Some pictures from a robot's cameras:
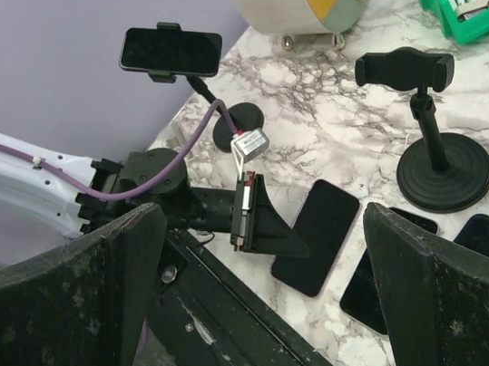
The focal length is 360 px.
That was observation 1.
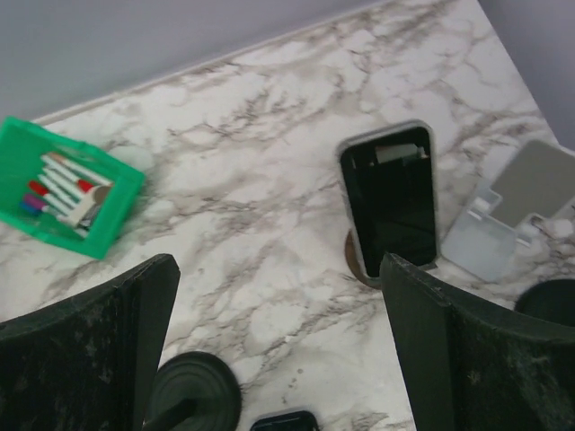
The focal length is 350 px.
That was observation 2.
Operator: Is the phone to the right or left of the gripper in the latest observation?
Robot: right
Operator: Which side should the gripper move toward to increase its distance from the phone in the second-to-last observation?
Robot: left
